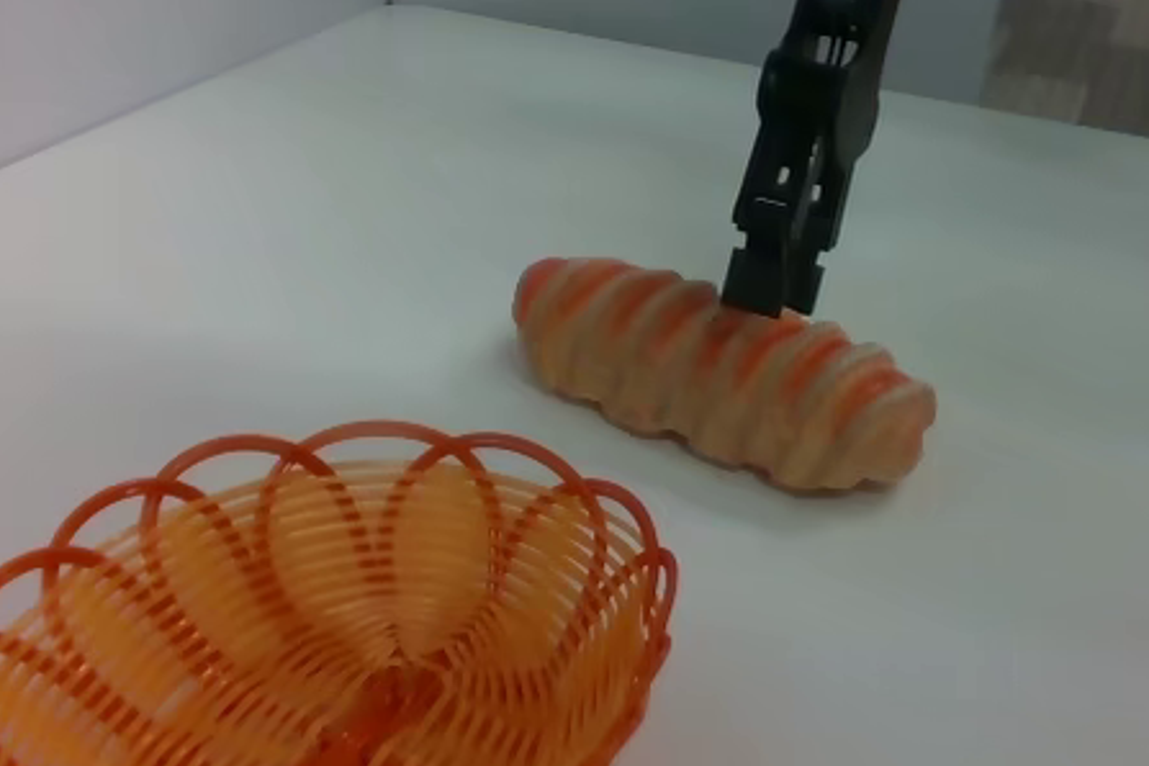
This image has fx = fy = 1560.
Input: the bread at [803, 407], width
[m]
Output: Probably around 0.041 m.
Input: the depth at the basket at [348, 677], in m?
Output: Roughly 0.350 m.
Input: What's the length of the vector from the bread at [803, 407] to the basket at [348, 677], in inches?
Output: The distance is about 6.2 in.
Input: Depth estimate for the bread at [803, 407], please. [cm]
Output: 44.6 cm or so.
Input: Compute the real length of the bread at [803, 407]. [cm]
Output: 13.5 cm or so.
